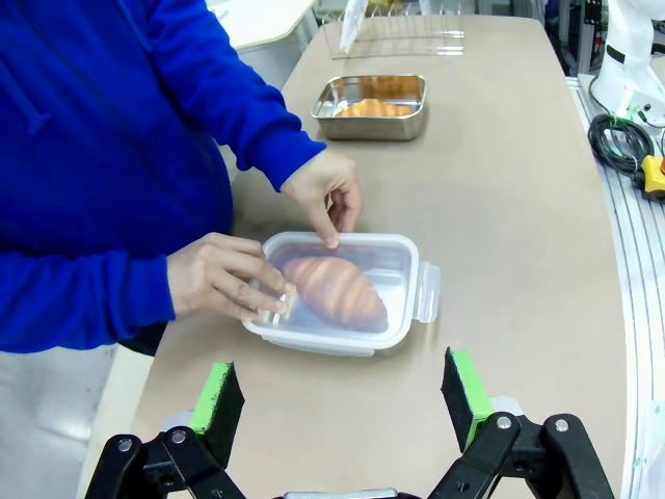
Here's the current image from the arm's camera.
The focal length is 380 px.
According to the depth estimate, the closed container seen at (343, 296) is 37.9 cm from the camera.
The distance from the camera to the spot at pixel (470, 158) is 53.0 cm.
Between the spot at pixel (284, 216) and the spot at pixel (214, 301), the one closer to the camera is the spot at pixel (214, 301).
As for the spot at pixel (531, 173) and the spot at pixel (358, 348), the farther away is the spot at pixel (531, 173).
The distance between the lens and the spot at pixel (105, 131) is 35.0 cm.
